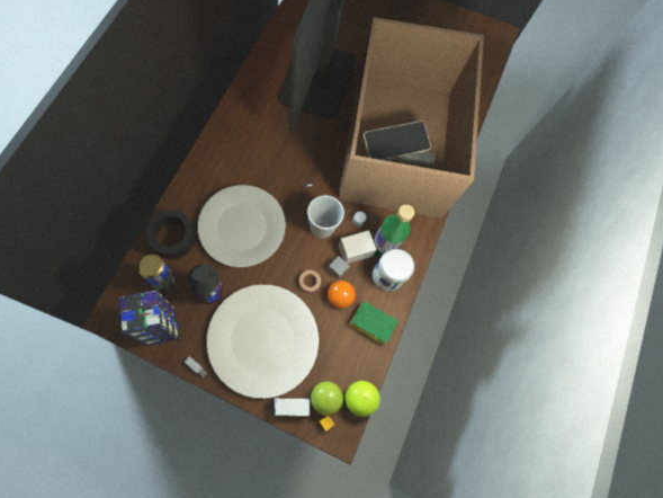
Input: Could you tell me how far apart the plate at x=262, y=340 and the can at x=393, y=269 really are?
Output: approx. 33.2cm
Input: I need the actual distance from the cup at x=324, y=215 to the point at x=227, y=344, not the on-screen one.
Output: approx. 38.3cm
Input: Find the distance between the plate at x=262, y=340 and the camera.
Output: approx. 113.5cm
Input: Using depth, how far is the point at x=383, y=272 from the point at x=655, y=232?
Output: approx. 48.3cm
